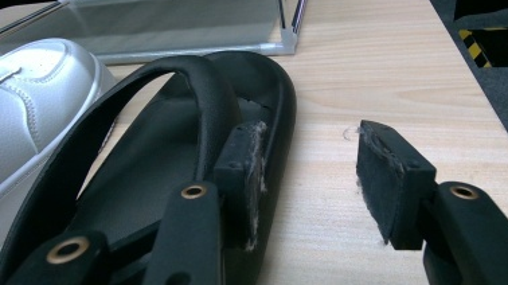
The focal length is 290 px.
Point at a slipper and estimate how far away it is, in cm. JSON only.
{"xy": [204, 141], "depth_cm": 10.7}
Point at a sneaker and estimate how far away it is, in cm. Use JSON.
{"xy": [55, 78], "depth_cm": 20.7}
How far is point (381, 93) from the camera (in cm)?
22.2
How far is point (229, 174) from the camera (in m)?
0.071
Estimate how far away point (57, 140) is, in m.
0.188
